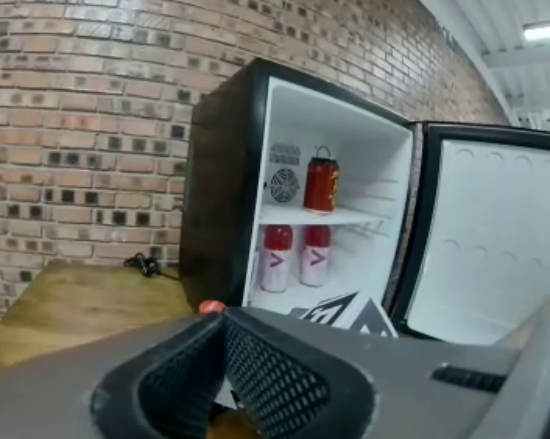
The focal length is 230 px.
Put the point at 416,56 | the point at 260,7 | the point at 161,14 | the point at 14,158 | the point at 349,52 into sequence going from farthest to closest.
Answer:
the point at 416,56 → the point at 349,52 → the point at 260,7 → the point at 161,14 → the point at 14,158

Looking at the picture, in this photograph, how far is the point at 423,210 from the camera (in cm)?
48.0

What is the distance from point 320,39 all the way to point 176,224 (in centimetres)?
98.1

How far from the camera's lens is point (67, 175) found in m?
0.531

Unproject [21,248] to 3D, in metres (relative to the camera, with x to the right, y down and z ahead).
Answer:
(-0.806, 0.125, 0.489)

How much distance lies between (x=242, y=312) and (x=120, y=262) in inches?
30.27

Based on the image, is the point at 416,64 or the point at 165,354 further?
the point at 416,64

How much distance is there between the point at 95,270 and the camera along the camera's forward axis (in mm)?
541

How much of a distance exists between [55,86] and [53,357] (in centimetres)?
82.4

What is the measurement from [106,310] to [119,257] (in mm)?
314

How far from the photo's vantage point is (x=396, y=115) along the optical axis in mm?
446

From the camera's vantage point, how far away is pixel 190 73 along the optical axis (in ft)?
2.138

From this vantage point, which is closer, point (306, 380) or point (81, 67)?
point (306, 380)

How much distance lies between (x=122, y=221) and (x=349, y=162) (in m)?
0.712

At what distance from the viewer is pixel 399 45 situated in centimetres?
115.6

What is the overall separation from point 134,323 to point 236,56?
0.875 meters

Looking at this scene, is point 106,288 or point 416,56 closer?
point 106,288

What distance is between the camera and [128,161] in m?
0.623

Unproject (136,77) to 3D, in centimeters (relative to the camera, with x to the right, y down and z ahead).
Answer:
(-41.7, -44.9, 56.5)

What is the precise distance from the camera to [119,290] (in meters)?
0.499

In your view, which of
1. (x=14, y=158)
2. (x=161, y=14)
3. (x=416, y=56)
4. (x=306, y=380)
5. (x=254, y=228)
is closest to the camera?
(x=306, y=380)

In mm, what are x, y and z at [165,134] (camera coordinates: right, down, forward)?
(-343, -273, 663)

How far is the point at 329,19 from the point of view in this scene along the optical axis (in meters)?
0.875
